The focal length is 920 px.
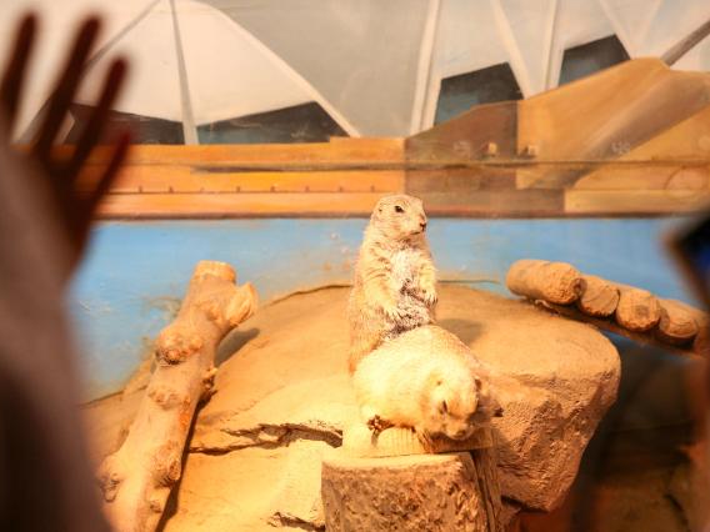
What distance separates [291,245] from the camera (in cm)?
643

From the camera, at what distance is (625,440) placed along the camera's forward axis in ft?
14.7

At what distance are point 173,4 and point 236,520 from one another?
3.49 meters

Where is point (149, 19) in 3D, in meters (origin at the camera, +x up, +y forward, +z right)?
(1.63, 6.09, -1.36)

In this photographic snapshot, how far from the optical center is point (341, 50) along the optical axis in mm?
6471

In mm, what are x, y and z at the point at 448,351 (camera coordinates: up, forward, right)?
(-355, 3797, 386)

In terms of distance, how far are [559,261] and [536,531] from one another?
6.58 feet

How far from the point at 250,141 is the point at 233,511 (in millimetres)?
2676

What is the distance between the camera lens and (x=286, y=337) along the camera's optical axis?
5.90 meters

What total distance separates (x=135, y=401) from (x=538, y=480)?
265cm

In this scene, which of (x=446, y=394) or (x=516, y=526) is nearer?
(x=446, y=394)

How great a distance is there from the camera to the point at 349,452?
12.2ft

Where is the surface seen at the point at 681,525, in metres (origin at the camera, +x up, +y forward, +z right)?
(-1.19, 4.20, 1.50)

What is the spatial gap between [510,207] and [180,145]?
234 centimetres

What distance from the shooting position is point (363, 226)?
639 cm

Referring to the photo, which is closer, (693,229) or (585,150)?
(693,229)

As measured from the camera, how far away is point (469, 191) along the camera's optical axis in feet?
21.2

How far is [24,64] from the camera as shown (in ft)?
3.02

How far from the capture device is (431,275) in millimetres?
4588

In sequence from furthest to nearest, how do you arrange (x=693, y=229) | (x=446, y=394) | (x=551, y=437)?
(x=551, y=437)
(x=446, y=394)
(x=693, y=229)

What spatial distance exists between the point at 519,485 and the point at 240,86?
11.2 feet

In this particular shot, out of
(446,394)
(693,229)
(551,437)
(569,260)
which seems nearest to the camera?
(693,229)

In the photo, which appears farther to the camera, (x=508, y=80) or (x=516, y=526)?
(x=508, y=80)
